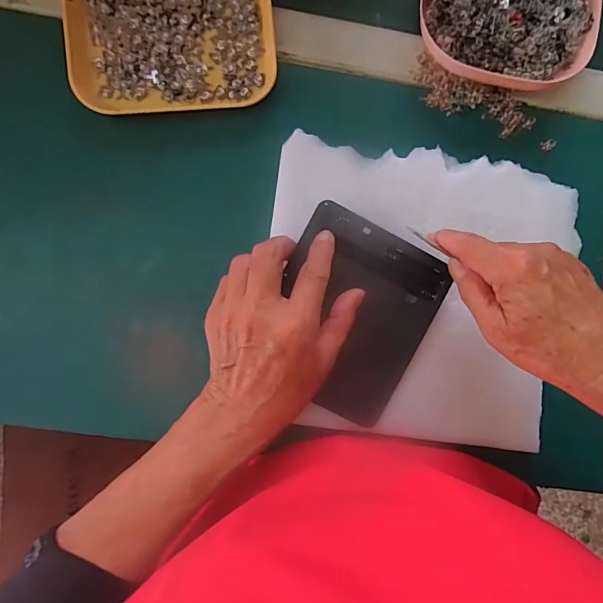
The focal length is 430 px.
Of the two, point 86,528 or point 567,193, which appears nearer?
point 86,528

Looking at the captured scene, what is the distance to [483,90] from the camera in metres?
0.320

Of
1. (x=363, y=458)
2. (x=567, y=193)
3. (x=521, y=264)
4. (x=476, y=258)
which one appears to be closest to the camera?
(x=521, y=264)

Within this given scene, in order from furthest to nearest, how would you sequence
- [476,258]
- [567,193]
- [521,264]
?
[567,193]
[476,258]
[521,264]

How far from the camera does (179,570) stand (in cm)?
23.3

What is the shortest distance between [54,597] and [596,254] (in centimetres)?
43.1

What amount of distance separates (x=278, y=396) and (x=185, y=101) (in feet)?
0.757

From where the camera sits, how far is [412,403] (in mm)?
324

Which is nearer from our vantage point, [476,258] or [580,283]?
[580,283]

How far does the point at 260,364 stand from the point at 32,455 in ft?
1.176

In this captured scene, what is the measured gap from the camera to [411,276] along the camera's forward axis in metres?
0.307

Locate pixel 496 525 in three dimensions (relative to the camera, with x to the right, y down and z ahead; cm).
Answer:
(11.1, 12.6, 22.9)

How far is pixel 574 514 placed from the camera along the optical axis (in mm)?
1003

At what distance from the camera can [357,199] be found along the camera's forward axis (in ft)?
1.053

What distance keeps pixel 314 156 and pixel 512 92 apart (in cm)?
16.4

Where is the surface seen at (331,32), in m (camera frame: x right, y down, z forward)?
(0.027, -0.209, 0.335)

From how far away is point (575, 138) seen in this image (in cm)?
31.9

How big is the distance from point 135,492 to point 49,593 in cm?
6.6

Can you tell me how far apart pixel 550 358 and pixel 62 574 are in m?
0.304

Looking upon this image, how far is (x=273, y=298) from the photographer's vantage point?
26.9cm

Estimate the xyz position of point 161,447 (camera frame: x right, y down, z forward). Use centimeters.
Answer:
(-8.5, 9.2, 28.8)

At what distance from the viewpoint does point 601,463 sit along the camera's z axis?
30.4 centimetres

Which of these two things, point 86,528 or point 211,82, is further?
point 211,82
